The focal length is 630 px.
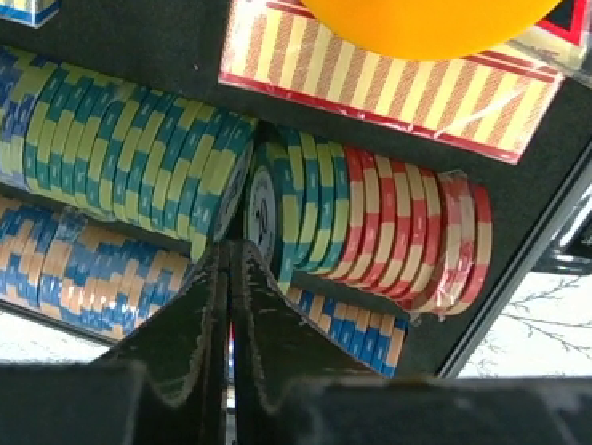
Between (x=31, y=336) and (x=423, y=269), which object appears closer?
(x=423, y=269)

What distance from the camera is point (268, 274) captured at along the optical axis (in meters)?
0.121

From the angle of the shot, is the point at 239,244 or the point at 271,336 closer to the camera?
the point at 271,336

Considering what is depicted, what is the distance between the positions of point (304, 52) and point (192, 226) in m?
0.051

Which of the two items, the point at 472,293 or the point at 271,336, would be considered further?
the point at 472,293

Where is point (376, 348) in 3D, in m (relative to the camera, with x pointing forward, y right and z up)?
(0.178, 0.022, -0.034)

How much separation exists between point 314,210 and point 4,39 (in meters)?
0.086

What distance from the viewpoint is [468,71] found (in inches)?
4.78

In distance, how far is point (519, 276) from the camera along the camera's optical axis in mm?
163

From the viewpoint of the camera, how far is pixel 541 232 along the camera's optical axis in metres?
0.153

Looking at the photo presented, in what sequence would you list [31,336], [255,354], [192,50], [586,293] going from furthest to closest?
[31,336] > [586,293] > [192,50] > [255,354]

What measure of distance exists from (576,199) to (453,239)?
0.096 feet

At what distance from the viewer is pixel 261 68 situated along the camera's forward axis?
128mm

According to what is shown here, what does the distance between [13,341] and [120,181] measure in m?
0.220

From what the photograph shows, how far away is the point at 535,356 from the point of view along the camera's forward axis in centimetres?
25.6

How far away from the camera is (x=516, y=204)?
14.8 cm

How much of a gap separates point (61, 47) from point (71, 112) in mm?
17

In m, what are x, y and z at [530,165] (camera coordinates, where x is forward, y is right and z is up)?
(0.141, 0.051, 0.013)

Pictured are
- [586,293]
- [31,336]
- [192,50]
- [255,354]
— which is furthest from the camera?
[31,336]

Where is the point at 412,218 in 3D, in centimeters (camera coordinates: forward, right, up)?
(14.5, 2.6, 0.1)

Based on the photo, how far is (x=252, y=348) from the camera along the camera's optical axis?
86 millimetres

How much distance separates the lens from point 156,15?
13.3cm
